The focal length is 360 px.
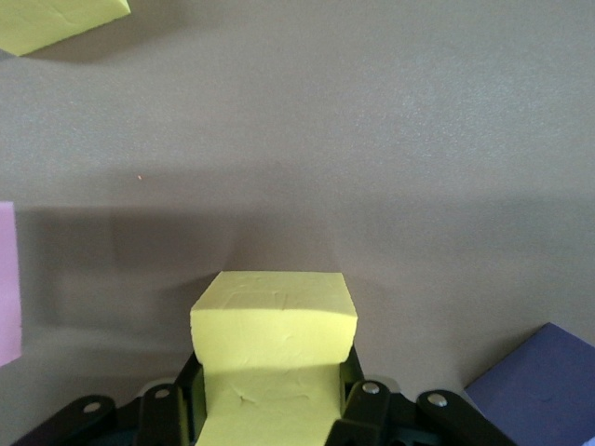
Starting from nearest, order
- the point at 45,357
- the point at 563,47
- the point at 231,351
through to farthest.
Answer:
the point at 231,351 < the point at 563,47 < the point at 45,357

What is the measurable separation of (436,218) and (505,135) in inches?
2.09

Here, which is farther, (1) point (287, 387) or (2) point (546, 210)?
(2) point (546, 210)

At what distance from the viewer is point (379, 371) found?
0.637 feet

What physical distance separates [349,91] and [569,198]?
0.12 meters

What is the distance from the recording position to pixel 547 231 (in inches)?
7.26

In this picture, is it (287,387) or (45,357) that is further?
(45,357)

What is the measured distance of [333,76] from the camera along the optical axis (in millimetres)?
175

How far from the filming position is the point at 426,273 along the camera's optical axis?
0.19m

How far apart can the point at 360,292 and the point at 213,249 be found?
8.0cm

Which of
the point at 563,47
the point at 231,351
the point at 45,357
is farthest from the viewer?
the point at 45,357

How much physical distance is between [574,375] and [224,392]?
15.3cm

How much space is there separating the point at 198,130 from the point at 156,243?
0.06 meters

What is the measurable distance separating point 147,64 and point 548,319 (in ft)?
0.80

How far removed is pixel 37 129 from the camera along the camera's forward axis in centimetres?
17.9

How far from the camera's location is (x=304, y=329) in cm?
12.4

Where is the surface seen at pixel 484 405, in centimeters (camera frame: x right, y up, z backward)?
(9.4, -9.2, -17.9)

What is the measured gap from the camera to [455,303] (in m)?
0.19

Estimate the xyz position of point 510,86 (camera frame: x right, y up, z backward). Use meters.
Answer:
(0.105, 0.067, -0.176)

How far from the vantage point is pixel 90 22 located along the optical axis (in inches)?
6.60

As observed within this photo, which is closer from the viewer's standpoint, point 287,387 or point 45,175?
point 287,387

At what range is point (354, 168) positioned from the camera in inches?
7.11

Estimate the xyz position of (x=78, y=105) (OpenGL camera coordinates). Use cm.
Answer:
(-10.8, 5.8, -17.7)
